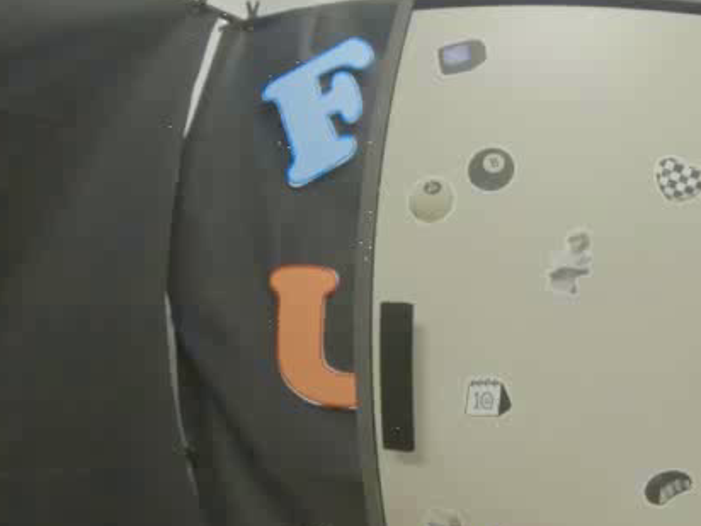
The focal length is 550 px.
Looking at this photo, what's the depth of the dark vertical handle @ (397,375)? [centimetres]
In camera coordinates, the dark vertical handle @ (397,375) has a depth of 48.4 cm.

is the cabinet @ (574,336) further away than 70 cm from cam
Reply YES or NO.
NO

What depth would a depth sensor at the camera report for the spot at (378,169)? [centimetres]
The range from the camera to the spot at (378,169) is 51.5 cm.

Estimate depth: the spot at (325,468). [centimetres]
The spot at (325,468) appears at a camera distance of 102.9 cm.

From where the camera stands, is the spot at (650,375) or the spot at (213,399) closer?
When the spot at (650,375) and the spot at (213,399) are compared by distance to the camera, the closer is the spot at (650,375).

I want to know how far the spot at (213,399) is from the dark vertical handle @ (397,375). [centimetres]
The dark vertical handle @ (397,375) lies at a distance from the spot at (213,399) of about 81.3 cm.

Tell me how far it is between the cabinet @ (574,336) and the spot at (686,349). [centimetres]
The distance separating the cabinet @ (574,336) and the spot at (686,349) is roughly 9.8 cm.

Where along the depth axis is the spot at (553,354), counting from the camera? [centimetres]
The range from the camera to the spot at (553,354) is 43.4 cm.

